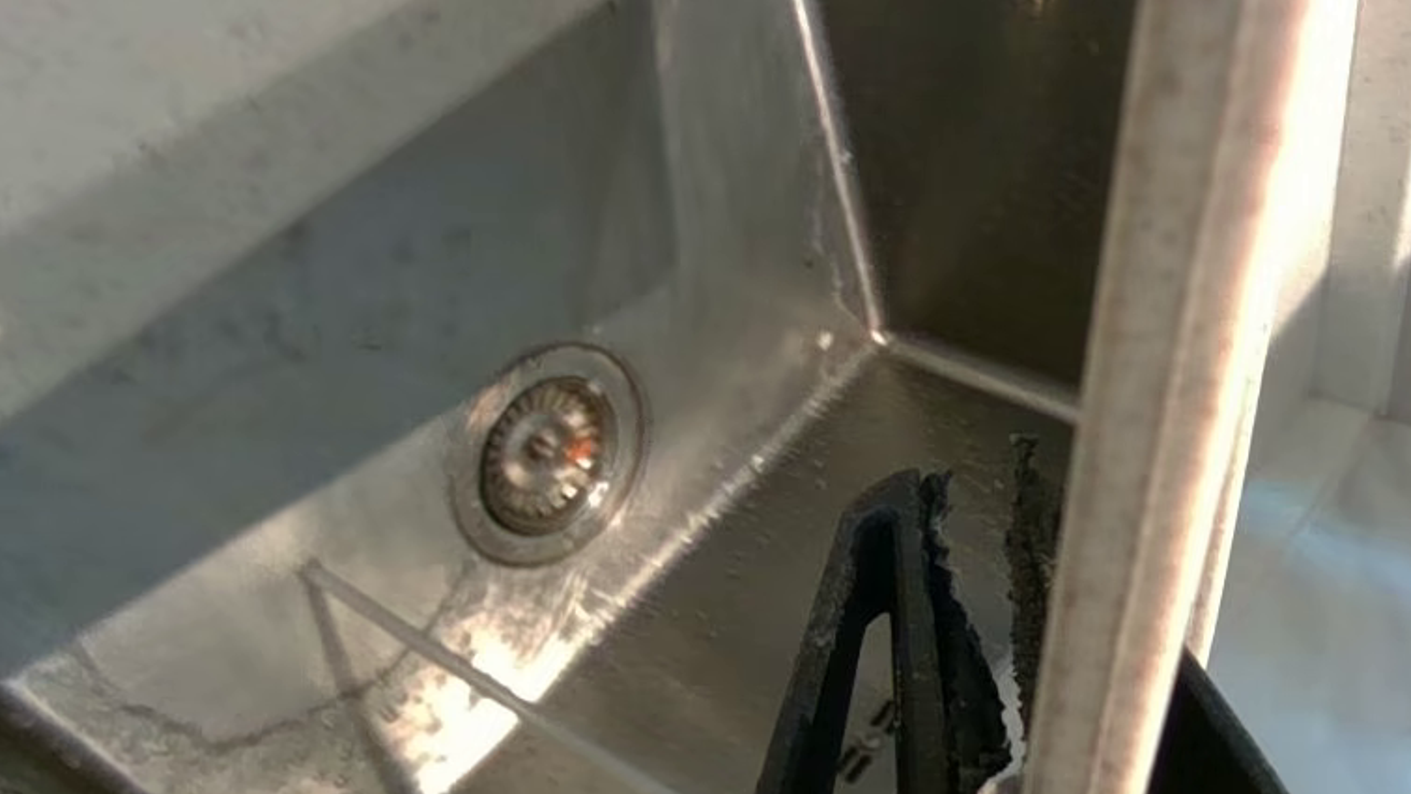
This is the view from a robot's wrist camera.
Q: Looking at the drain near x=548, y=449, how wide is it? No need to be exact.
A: ~0.11 metres.
